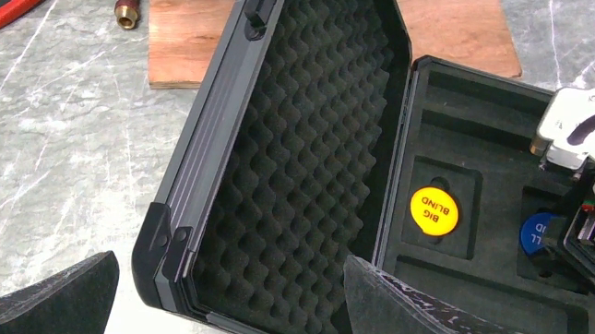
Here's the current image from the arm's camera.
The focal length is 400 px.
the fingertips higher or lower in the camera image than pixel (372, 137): lower
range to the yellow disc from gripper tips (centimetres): 30.2
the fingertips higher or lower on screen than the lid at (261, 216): lower
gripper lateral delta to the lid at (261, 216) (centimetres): 1.6 to the right
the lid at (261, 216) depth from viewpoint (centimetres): 25.3
